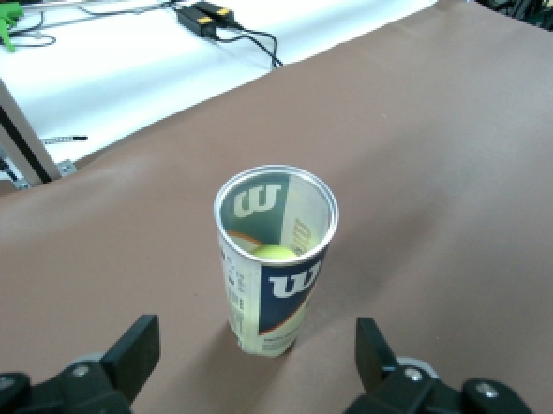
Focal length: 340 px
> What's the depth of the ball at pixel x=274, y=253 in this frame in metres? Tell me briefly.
Somewhere near 0.263 metres.
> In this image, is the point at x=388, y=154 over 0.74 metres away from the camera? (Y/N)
N
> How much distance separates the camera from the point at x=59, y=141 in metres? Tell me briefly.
The point at x=59, y=141 sits about 0.527 metres away.
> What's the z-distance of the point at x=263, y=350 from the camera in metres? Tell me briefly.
Somewhere near 0.312 metres.
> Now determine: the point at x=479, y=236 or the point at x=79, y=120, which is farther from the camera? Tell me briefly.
That's the point at x=79, y=120.
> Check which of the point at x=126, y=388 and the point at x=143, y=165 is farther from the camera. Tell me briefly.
My answer is the point at x=143, y=165.
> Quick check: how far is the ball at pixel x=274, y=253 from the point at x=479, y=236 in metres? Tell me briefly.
About 0.346 metres, straight-line.
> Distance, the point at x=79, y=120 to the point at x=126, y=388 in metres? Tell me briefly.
I get 0.580 metres.
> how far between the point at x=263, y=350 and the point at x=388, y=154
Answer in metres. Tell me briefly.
About 0.385 metres apart.
